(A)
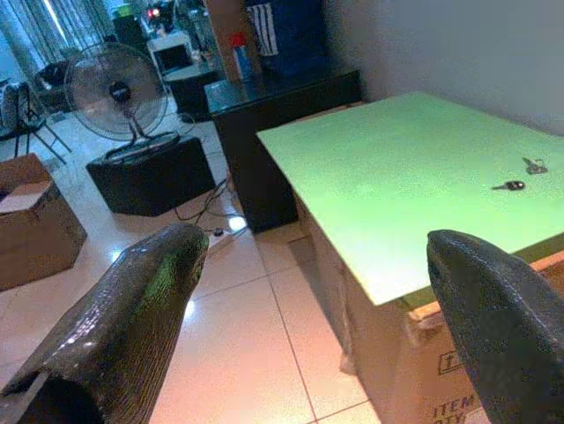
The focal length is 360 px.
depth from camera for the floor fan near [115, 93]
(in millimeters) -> 1559 mm
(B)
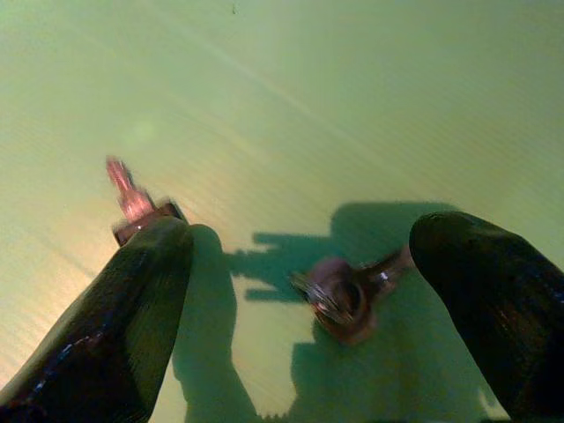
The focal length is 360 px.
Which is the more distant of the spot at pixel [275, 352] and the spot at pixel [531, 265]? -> the spot at pixel [275, 352]
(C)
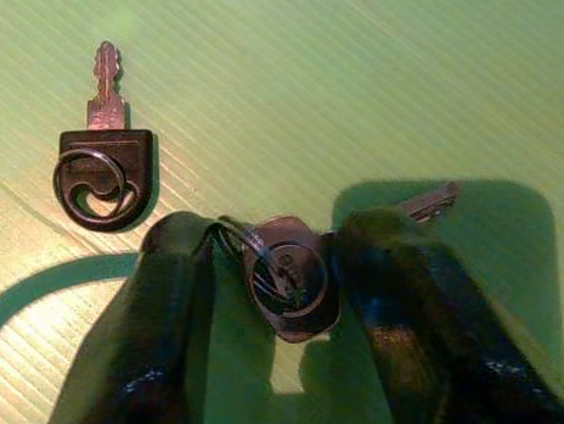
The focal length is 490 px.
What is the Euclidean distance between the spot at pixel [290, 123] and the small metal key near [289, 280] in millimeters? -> 44 mm
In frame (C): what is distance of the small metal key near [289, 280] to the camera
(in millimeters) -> 105 mm
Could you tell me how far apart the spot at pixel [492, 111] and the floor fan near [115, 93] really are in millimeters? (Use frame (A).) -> 1463 mm
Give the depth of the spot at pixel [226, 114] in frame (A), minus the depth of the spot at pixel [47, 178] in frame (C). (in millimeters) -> 1037 mm
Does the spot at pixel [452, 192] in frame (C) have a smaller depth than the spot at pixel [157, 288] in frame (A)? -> no
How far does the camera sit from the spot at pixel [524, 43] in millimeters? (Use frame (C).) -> 137 mm
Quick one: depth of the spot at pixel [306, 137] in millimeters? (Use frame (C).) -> 127 mm
